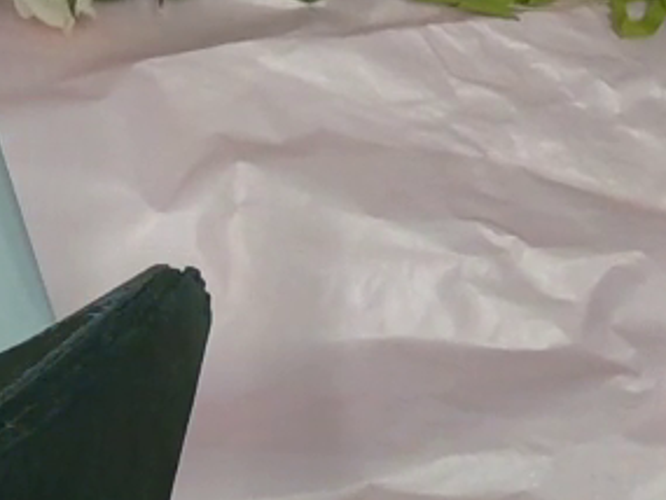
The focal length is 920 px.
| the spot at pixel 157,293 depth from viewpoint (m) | 0.135 |
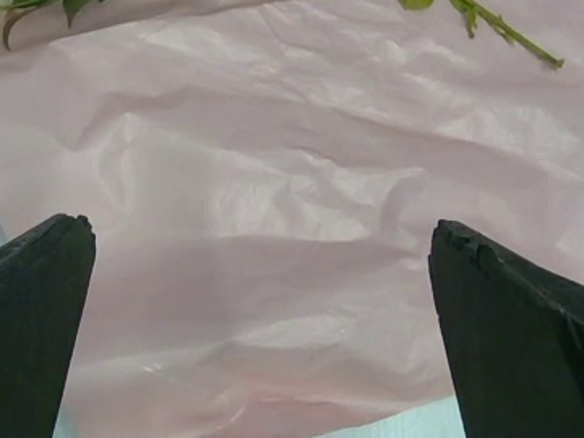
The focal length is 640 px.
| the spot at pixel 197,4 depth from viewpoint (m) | 0.362 |
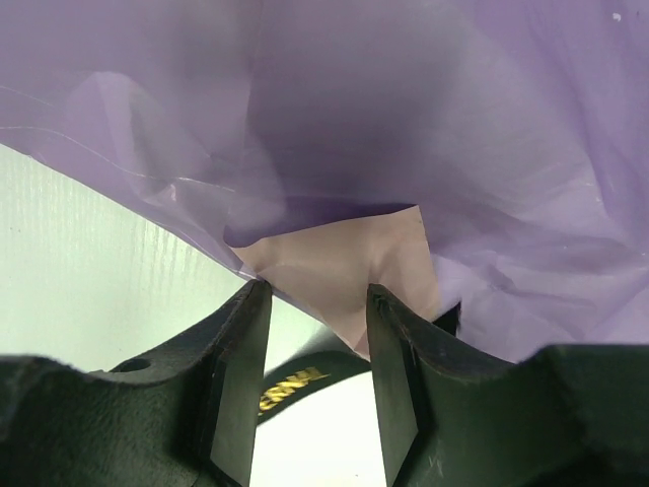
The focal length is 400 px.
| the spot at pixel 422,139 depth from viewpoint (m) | 0.144 |
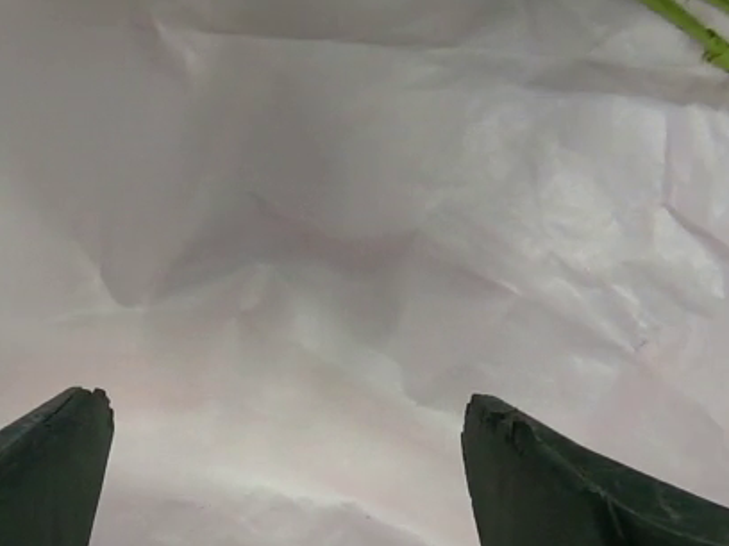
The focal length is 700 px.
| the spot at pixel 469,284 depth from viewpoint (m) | 0.188 |
